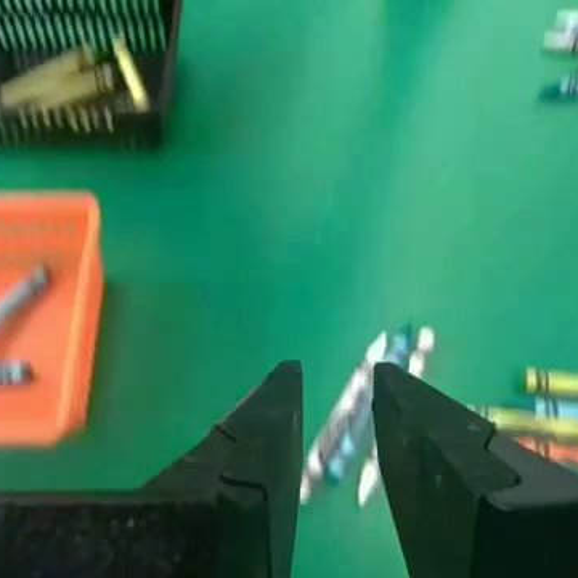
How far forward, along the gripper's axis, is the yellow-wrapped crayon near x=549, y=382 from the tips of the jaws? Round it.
about 14 cm

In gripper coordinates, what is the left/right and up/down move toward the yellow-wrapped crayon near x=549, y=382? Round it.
right by 12 cm / down by 8 cm

